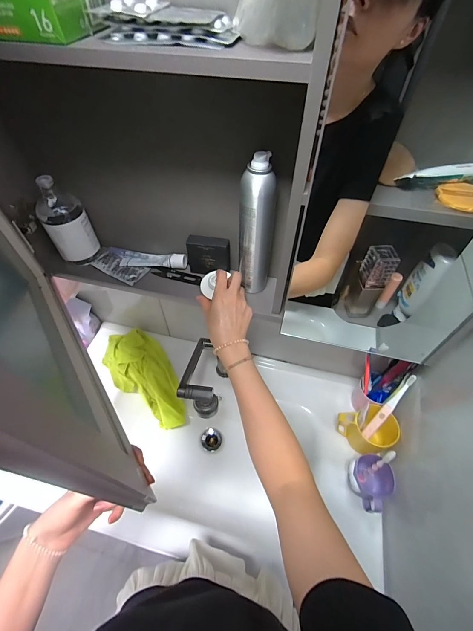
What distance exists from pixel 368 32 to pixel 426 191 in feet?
1.224

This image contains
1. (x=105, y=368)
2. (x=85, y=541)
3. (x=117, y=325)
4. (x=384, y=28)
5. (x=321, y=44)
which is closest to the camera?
(x=321, y=44)

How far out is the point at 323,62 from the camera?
0.796 ft

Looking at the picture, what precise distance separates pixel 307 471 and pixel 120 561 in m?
1.303

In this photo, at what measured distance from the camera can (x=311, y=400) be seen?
87.2 centimetres

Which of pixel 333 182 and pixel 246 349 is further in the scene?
pixel 333 182

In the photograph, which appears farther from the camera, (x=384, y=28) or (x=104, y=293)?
(x=104, y=293)

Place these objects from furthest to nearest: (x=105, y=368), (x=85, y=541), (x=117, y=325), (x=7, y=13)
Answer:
(x=85, y=541) > (x=117, y=325) > (x=105, y=368) > (x=7, y=13)

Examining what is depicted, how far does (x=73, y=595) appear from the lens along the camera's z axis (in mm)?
1207

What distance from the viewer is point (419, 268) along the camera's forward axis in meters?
0.448

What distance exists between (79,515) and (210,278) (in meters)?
0.386

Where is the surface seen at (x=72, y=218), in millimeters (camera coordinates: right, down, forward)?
(-294, -175, 528)

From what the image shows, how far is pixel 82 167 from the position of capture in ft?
1.782

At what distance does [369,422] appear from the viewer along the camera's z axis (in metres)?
0.694

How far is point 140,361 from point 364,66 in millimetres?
819

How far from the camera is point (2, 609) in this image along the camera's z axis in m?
0.312

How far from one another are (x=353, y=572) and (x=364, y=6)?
2.516 ft

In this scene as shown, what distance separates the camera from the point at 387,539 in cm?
61.5

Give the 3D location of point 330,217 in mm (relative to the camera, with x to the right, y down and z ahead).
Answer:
(213, -223, 668)

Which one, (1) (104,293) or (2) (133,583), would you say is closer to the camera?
(2) (133,583)

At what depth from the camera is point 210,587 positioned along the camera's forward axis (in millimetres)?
400

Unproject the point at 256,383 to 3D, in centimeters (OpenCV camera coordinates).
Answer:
(3.1, 10.3, 44.6)

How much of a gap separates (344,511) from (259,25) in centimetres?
83.2
